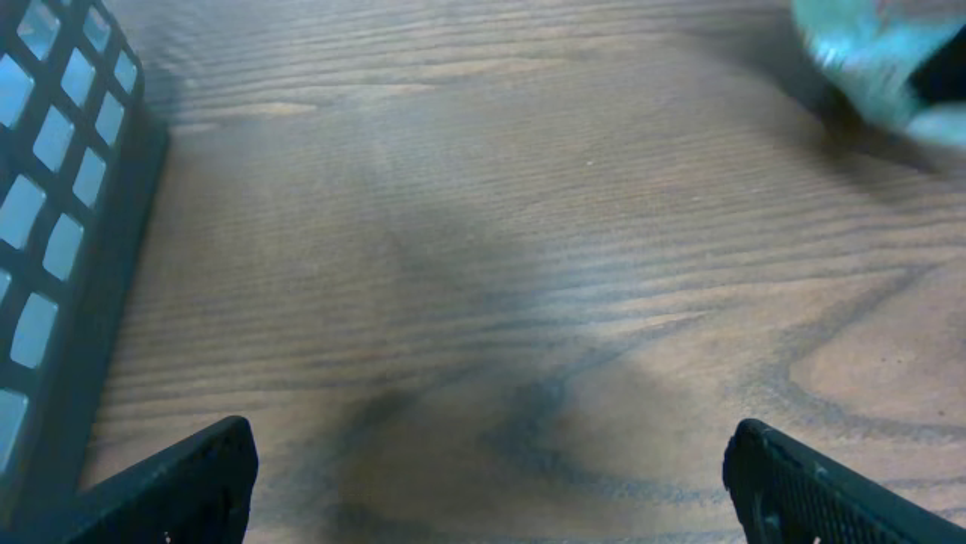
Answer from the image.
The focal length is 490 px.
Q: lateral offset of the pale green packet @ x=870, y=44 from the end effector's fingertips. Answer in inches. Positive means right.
7.0
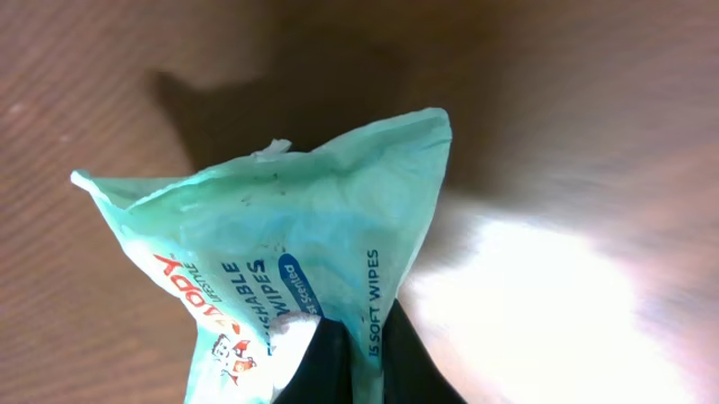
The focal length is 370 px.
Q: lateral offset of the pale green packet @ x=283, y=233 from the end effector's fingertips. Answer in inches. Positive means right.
-0.7
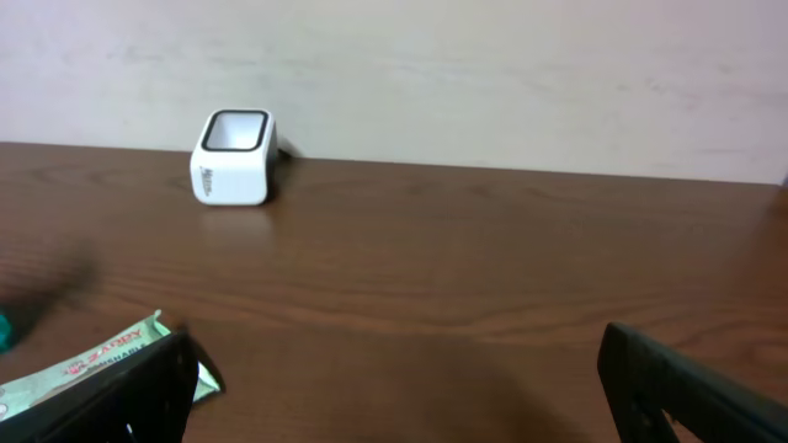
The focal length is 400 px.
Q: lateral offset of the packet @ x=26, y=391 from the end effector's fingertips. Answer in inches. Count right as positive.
-8.1
